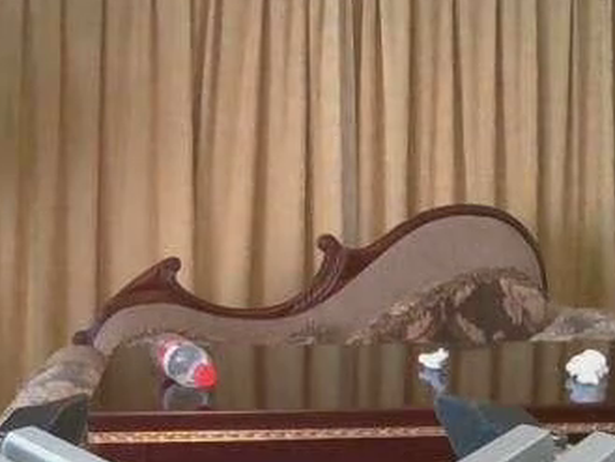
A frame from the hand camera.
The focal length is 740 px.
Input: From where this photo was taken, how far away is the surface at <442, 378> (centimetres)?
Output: roughly 120.5 centimetres
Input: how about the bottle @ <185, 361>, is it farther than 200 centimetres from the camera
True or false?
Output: false
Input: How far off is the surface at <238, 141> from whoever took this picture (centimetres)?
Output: roughly 313.8 centimetres
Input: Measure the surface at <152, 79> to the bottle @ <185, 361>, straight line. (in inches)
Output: roughly 85.8 inches
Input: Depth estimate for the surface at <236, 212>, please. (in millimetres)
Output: roughly 3130 millimetres
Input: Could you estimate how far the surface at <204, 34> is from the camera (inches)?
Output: roughly 122.2 inches
